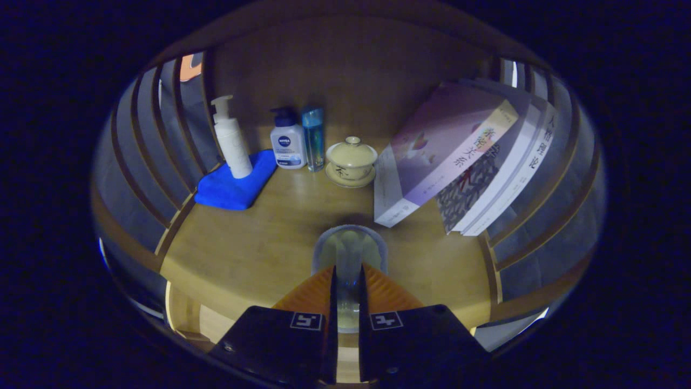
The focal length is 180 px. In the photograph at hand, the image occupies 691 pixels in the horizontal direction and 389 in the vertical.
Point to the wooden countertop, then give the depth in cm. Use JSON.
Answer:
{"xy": [253, 243], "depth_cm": 21.4}

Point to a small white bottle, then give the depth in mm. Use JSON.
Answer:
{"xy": [288, 141], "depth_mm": 275}

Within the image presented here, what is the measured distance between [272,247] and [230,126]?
22.9cm

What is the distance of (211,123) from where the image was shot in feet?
0.805

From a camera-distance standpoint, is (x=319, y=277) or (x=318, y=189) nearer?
(x=319, y=277)

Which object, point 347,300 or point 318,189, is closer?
point 347,300

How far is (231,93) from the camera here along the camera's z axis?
212 mm

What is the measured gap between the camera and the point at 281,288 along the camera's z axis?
0.175 m

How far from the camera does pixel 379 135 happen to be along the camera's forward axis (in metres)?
0.290

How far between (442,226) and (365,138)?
218mm

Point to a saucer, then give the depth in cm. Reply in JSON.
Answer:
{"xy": [351, 183], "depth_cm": 28.5}

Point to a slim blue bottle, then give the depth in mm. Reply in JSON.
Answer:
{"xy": [313, 135], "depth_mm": 263}

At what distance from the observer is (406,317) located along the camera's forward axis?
0.206 feet

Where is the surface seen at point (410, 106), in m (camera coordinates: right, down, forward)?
(0.097, -0.176, 0.234)

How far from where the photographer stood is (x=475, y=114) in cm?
11.7

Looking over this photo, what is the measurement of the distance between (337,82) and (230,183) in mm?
264

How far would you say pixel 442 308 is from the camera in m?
0.065

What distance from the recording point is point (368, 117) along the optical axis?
0.863ft

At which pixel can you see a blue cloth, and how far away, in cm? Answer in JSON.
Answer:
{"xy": [235, 186], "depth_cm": 26.0}

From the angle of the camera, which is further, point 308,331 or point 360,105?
point 360,105

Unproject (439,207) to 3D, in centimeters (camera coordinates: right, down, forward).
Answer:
(15.3, 1.2, 27.7)

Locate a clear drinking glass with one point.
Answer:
(349,247)

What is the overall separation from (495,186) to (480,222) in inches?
3.35
